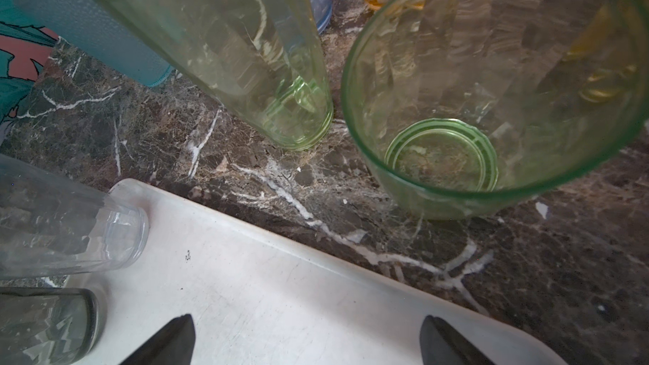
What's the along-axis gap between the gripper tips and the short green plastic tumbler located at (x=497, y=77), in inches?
2.5 in.
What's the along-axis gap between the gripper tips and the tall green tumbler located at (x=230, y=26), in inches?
1.8 in.
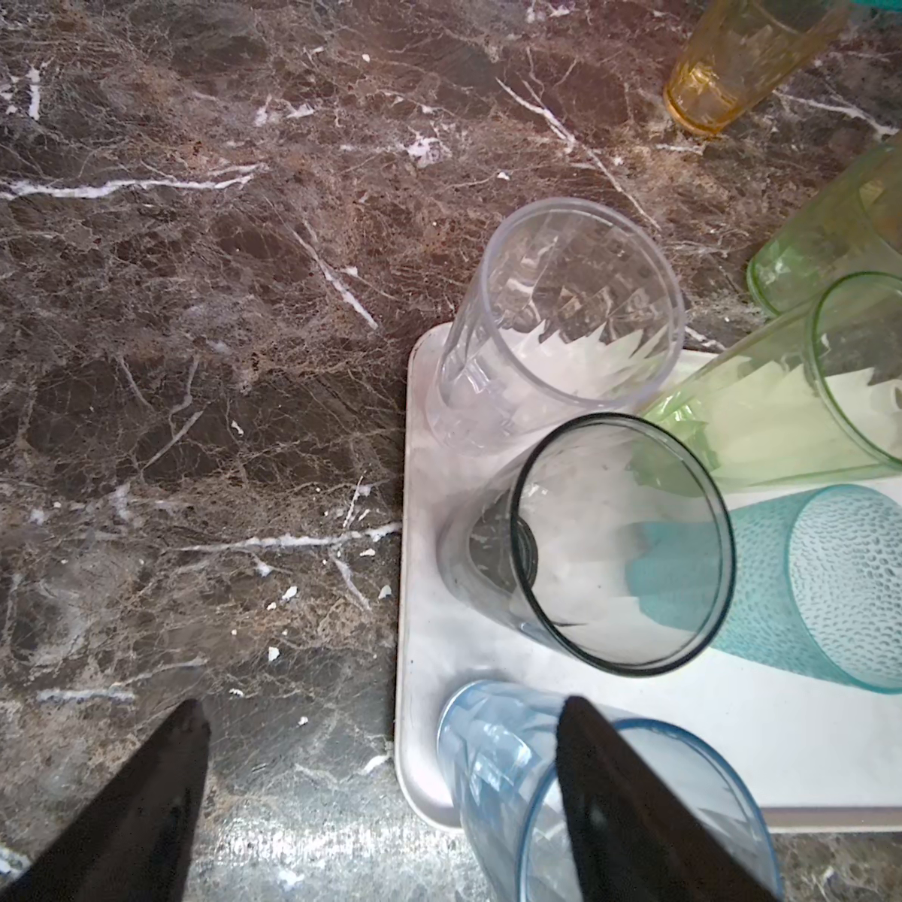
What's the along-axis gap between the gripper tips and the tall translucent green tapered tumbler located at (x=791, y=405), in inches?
5.4 in.
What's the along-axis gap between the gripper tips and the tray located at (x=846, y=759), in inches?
5.2 in.
